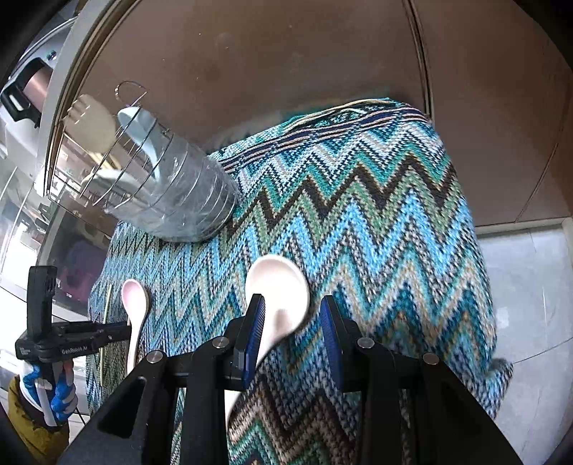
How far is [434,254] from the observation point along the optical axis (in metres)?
0.114

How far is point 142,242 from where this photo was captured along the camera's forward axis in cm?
28.8

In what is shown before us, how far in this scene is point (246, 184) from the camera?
0.220 meters

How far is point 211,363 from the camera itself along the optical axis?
0.199ft

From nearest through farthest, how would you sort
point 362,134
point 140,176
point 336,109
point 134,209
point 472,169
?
1. point 140,176
2. point 134,209
3. point 362,134
4. point 336,109
5. point 472,169

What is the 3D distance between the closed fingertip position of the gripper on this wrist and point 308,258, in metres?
0.036

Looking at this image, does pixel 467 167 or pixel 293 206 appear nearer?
pixel 293 206

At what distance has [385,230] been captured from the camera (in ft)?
0.438

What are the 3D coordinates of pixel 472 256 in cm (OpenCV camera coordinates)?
(11.2, 0.8, 10.3)

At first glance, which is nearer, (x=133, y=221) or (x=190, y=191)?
(x=190, y=191)

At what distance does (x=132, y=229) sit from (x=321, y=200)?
357 millimetres

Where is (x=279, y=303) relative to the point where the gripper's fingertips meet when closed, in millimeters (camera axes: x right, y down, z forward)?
(-9, 2, 10)

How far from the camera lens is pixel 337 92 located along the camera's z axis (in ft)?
0.693

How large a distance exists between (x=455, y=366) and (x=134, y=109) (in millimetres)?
265

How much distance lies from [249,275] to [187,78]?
0.250 meters

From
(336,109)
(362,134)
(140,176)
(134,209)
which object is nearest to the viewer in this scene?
(140,176)

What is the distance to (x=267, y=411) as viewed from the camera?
0.378 ft

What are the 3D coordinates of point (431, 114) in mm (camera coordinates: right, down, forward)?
(180, -167, 207)

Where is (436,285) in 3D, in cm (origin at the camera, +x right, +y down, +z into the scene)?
(8.4, 2.4, 10.8)

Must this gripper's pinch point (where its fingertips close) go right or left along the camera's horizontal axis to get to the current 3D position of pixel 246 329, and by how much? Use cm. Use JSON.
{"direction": "left", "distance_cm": 1.9}

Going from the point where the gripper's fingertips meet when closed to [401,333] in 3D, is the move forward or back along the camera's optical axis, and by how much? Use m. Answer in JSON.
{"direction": "back", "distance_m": 0.024}

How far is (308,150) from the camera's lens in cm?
20.1

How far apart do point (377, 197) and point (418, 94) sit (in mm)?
178

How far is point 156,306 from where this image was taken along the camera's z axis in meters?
0.211

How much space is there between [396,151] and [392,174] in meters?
0.028

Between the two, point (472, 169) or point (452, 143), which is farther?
point (472, 169)

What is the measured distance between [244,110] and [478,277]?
0.301 metres
